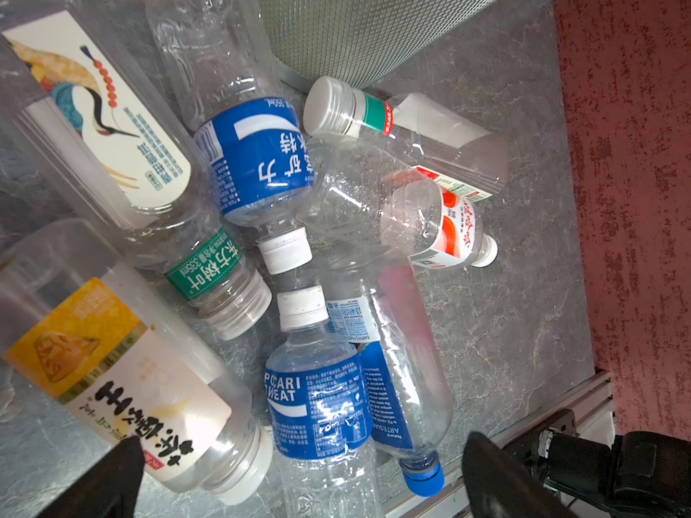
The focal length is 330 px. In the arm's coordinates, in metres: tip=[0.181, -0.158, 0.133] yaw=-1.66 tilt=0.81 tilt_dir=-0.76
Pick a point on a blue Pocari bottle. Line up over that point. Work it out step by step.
Blue Pocari bottle: pixel (314, 379)
Where the gripper would land: (217, 403)
Error right in the picture ≈ 0.055 m
Error up in the picture ≈ 0.004 m
Picture right, in the arm's axes = (cos(yaw), sin(yaw)) = (cos(-1.66), sin(-1.66)) = (-0.089, -0.996)
Picture up, in the arm's axes = (-sin(yaw), cos(yaw)) = (0.996, -0.089)
Move = error right · picture right + error up · picture up = 0.055 · (-0.089, -0.996) + 0.004 · (0.996, -0.089) = (-0.001, -0.055) m
Goal = tip + move = (0.181, -0.158) + (-0.001, -0.055) = (0.180, -0.213) m
Distance to move = √((-0.001)² + (-0.055)²) = 0.055 m
Lined up before the move (within 0.02 m)? 0.055 ≥ 0.02, so no
